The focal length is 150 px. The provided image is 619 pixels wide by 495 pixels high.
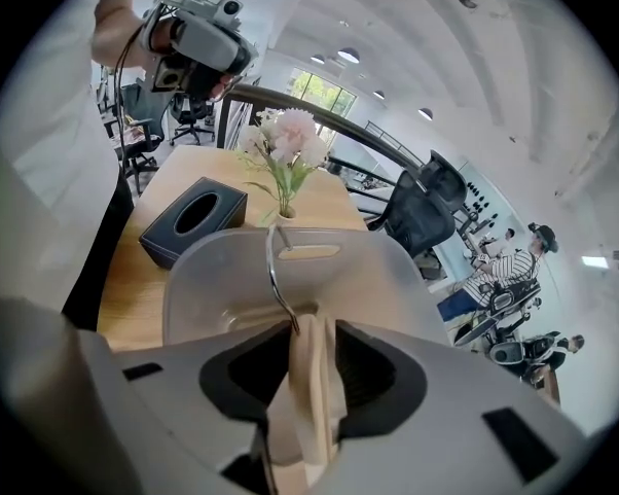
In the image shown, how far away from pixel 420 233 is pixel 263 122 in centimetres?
84.7

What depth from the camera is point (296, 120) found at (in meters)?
0.180

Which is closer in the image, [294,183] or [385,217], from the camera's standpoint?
[294,183]

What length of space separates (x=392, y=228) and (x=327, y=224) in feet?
1.895

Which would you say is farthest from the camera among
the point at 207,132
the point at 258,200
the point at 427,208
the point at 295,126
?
the point at 207,132

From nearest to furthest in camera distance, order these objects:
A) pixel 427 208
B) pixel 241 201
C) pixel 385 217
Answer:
pixel 241 201 < pixel 427 208 < pixel 385 217

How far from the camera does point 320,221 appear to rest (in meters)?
0.541

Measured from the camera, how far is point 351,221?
0.617 meters

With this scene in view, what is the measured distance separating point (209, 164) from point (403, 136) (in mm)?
7530

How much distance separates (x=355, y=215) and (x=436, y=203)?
0.403m

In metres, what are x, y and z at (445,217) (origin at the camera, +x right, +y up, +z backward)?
(0.611, 0.134, -0.553)

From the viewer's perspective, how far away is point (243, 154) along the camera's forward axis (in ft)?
0.766

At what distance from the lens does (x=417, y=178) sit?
66.6cm

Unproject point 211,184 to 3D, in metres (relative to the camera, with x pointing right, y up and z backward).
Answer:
(-0.222, 0.141, -0.304)

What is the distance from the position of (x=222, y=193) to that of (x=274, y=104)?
0.581 m

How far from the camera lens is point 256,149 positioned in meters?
0.228

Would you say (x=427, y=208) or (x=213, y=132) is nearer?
(x=427, y=208)

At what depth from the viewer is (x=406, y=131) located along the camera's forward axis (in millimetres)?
4776

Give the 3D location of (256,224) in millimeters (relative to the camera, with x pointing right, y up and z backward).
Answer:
(-148, 63, -421)

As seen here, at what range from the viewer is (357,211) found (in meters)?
0.678

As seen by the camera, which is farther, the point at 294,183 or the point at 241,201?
the point at 241,201

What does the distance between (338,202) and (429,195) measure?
1.474ft

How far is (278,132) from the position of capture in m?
0.190
